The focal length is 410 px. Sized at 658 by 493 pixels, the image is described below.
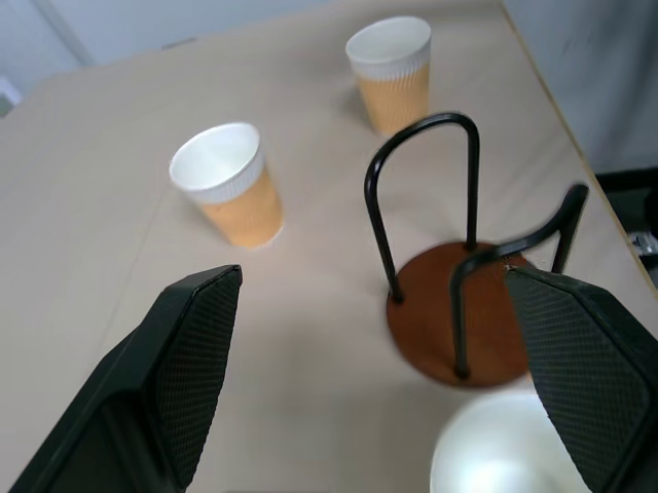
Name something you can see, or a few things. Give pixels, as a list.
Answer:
- holder (463,319)

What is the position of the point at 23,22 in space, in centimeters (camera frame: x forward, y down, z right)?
(82.1, -46.5, -62.6)

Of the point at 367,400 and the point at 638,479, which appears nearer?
the point at 638,479

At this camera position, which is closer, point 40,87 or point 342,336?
point 342,336

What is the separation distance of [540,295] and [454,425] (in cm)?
9.2

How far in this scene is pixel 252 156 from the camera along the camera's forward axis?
11.68 inches

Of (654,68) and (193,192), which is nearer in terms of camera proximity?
(193,192)

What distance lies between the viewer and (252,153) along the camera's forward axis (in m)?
0.320

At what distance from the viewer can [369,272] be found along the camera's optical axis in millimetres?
308

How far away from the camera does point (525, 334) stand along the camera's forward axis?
0.092 metres

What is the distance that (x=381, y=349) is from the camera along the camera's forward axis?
27.1 centimetres

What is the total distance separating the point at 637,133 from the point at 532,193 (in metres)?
0.885

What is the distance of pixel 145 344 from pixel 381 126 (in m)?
0.361

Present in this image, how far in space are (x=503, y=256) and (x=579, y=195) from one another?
0.038m

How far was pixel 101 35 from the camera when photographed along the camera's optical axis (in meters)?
0.823

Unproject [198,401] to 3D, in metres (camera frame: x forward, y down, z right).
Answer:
(0.075, 0.028, -0.024)

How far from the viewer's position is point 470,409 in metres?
0.158

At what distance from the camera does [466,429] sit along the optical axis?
165 millimetres
